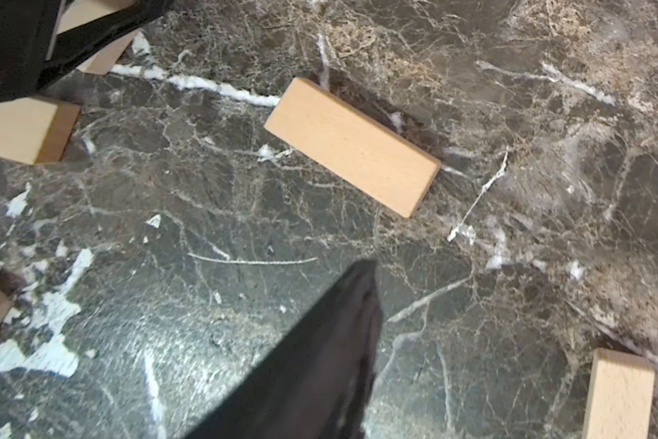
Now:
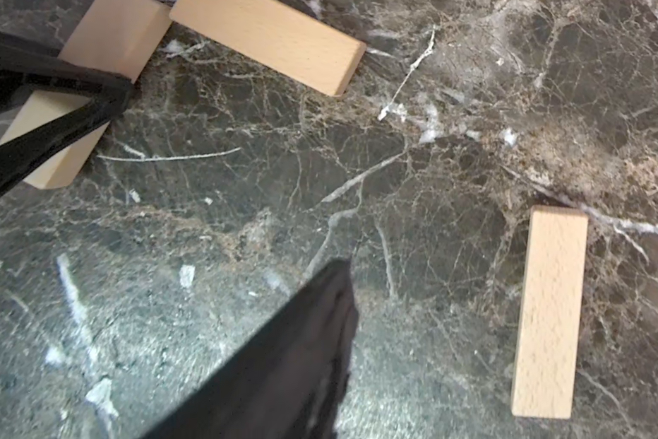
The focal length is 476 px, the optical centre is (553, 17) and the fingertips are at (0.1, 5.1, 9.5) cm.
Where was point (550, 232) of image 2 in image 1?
[613, 378]
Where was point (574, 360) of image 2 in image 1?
out of view
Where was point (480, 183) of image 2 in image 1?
[544, 317]
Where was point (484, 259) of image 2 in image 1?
[543, 401]
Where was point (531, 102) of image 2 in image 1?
[599, 235]
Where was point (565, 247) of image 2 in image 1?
[629, 396]
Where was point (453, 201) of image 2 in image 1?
[516, 334]
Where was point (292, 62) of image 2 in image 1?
[372, 180]
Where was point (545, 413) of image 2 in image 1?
out of view
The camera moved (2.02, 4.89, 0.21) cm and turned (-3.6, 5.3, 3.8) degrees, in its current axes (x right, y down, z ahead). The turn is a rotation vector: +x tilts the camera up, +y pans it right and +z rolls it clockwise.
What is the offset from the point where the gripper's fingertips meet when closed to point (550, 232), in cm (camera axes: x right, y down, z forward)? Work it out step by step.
In image 1: (613, 378)
Lens distortion: small
With the camera's turn undone = (613, 378) rotated by (3.6, -5.3, -3.8) degrees = (589, 327)
Shift in y = 327 − 232 = 95 px
Pixels from centre = 327 − 17 = 310 px
Depth = (focal length × move down − pixels from centre × move ahead) / shift = (476 × 4.89 − 310 × 0.21) / 95 = (2327.64 − 65.1) / 95 = 2262.54 / 95 = 23.8 cm
Right of the camera ≈ -0.2 cm
Down from the camera ≈ 10.0 cm
Offset = (right, down, depth) − fingertips = (-0.2, 10.0, 23.8) − (0.1, 5.1, 9.5) = (-0.3, 4.9, 14.3) cm
Would closing now pinch that exact spot? no
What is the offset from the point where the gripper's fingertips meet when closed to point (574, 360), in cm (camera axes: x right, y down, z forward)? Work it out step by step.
In image 1: out of view, so can't triangulate
Depth by eye ≈ 23.8 cm
Right of the camera ≈ 1.0 cm
Down from the camera ≈ 16.0 cm
Offset = (right, down, depth) − fingertips = (1.0, 16.0, 23.8) − (0.1, 5.1, 9.5) = (0.9, 10.9, 14.3) cm
Would closing now pinch that exact spot? no
